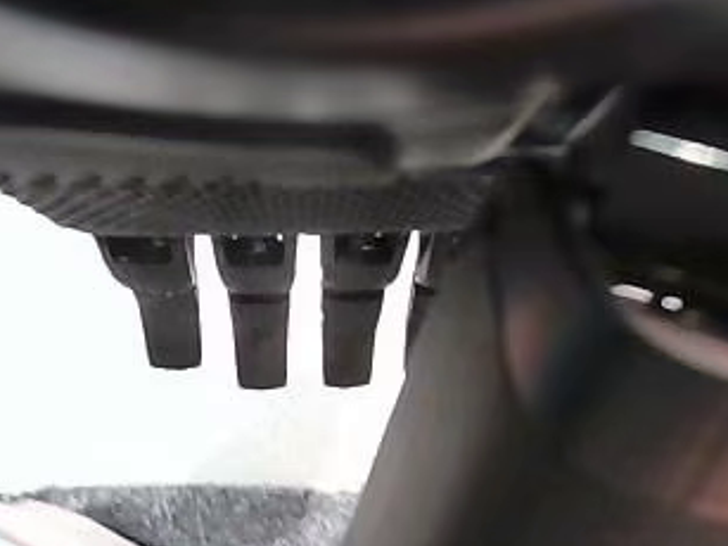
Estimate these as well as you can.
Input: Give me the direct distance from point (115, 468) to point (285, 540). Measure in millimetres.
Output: 160 millimetres
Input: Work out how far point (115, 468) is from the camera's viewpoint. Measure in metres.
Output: 0.578 metres
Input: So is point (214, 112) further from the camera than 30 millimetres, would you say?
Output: Yes
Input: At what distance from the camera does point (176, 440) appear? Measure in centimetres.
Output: 60.0 centimetres
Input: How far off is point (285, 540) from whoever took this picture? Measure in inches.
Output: 23.3 inches
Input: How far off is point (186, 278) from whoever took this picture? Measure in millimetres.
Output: 134 millimetres
